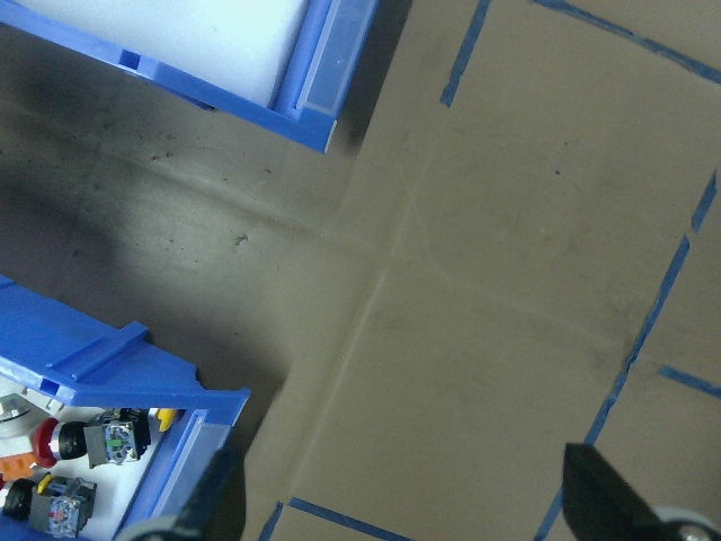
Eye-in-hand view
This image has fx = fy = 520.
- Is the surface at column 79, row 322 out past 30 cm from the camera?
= yes
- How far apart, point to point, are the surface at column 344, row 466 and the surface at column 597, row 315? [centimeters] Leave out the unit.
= 26.3
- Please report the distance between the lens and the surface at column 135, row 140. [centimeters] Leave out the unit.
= 42.6
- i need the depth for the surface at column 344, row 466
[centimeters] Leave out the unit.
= 47.3
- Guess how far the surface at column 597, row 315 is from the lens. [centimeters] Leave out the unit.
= 45.6
